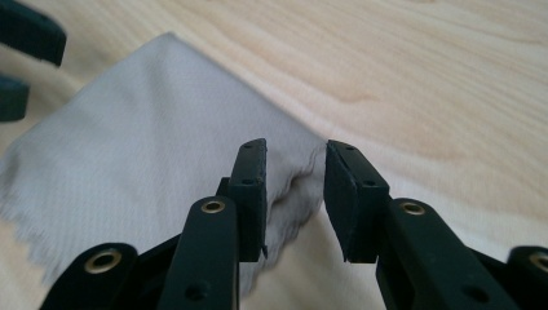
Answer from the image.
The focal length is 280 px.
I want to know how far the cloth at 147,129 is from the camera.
5 inches
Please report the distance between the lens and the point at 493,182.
5 inches
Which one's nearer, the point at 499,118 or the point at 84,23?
the point at 499,118
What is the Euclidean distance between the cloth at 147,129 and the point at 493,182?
6 inches
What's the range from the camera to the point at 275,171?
5 inches
